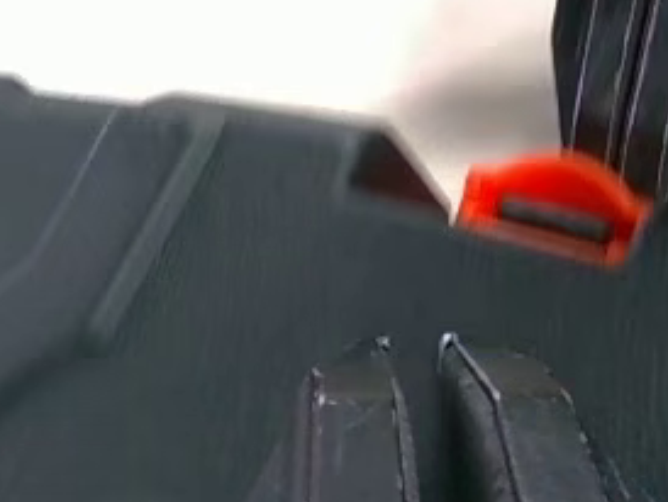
Input: Is the surface at [566, 242] or is the surface at [561, 279] the farther one from the camera?
[A] the surface at [561, 279]
[B] the surface at [566, 242]
Output: B
Input: Is the surface at [118, 166] or is the surface at [362, 332] the farther one from the camera?
[A] the surface at [118, 166]
[B] the surface at [362, 332]
Output: A
Input: Depth estimate for the surface at [1, 425], please.
[A] 8 cm
[B] 13 cm
Output: B
